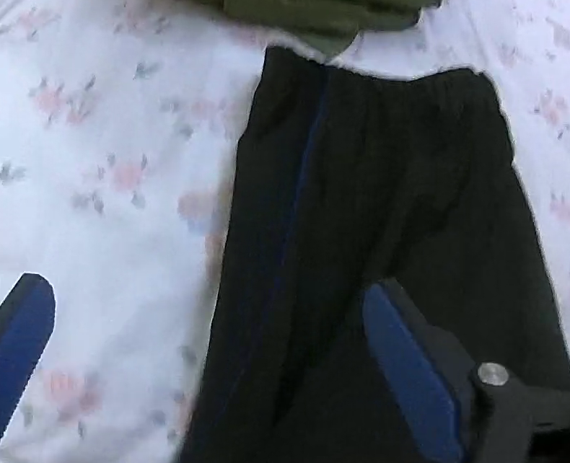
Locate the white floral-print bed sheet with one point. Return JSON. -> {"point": [76, 148]}
